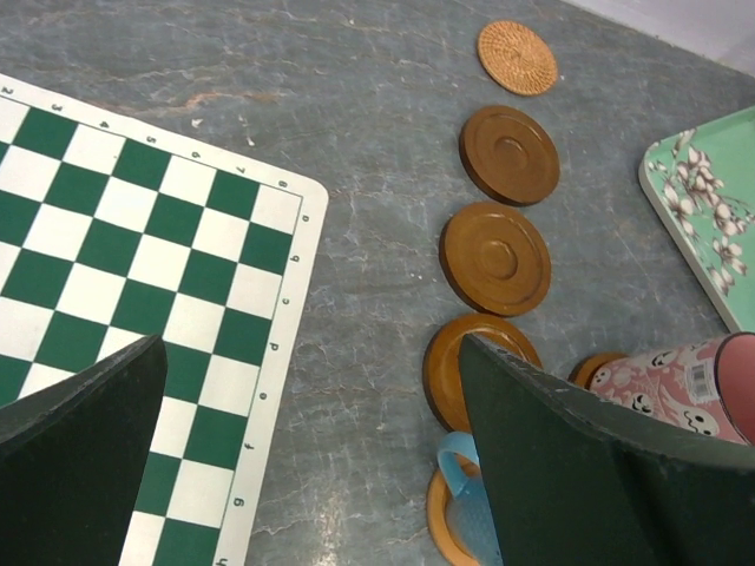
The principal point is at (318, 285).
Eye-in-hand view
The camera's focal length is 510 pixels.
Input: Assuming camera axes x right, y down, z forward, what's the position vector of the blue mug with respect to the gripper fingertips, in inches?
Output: (3.9, 5.1, 7.2)
